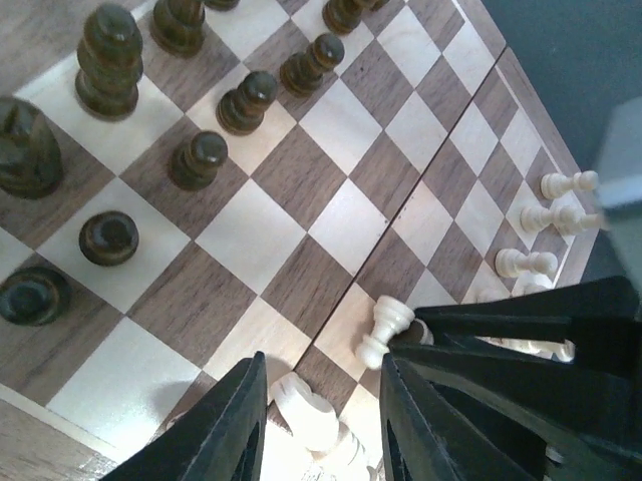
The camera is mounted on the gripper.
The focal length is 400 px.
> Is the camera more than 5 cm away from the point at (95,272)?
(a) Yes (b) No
a
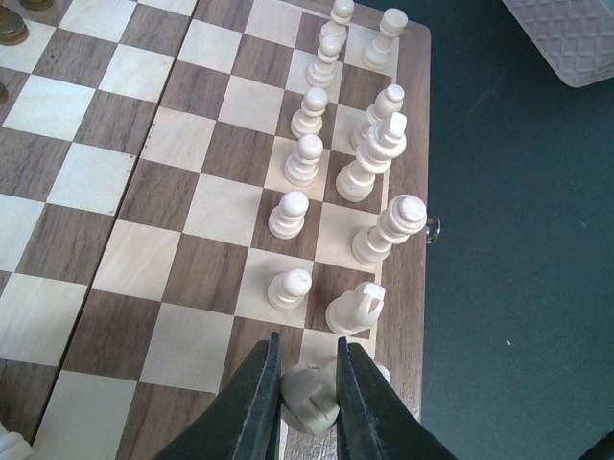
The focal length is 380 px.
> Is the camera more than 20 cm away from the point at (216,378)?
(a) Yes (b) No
b
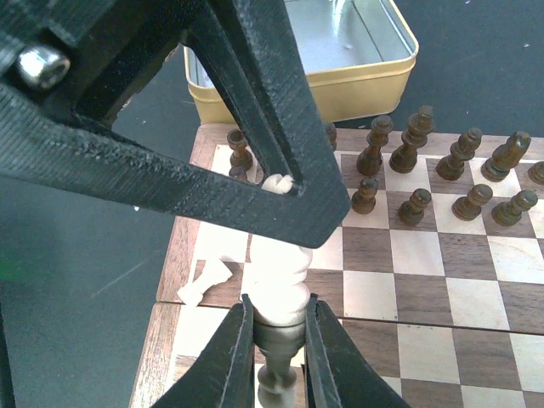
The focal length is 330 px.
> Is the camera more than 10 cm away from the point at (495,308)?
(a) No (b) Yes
b
